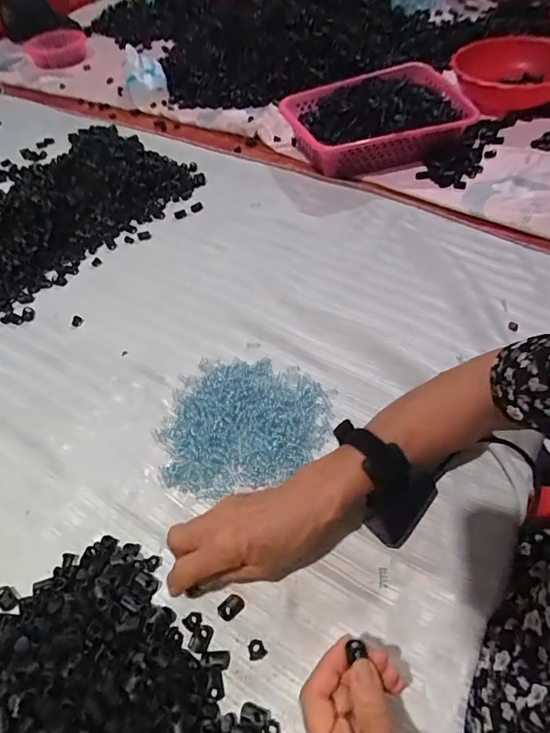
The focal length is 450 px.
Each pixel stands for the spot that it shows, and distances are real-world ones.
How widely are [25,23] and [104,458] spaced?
1.633 meters

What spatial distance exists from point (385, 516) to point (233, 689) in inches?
7.08

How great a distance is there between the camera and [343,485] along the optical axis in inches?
14.16

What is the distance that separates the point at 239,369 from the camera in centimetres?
53.0

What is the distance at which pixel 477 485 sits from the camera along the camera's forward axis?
43.7 cm

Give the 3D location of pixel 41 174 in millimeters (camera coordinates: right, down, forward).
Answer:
(-418, -344, 797)

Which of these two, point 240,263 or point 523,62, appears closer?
point 240,263

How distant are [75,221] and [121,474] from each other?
440 millimetres

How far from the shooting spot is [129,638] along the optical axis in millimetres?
356

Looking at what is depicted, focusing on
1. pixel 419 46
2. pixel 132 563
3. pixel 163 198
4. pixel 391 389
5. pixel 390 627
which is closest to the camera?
pixel 390 627

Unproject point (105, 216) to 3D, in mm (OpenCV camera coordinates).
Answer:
(-273, -240, 715)

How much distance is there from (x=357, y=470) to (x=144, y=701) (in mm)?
232

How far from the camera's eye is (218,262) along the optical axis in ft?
2.165

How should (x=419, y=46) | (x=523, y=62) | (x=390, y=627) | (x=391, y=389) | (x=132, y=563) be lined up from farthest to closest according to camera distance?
1. (x=419, y=46)
2. (x=523, y=62)
3. (x=391, y=389)
4. (x=132, y=563)
5. (x=390, y=627)

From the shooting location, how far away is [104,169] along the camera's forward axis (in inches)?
30.07

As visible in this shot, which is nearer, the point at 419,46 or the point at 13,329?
the point at 13,329

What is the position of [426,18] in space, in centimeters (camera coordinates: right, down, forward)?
(54.7, -125.6, 160.8)

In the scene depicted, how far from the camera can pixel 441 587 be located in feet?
1.240

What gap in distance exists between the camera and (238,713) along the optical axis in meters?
0.337

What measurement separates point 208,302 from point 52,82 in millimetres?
928

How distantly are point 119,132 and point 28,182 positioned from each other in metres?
0.262

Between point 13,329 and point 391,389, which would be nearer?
point 391,389

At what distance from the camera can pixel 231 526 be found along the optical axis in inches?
13.40
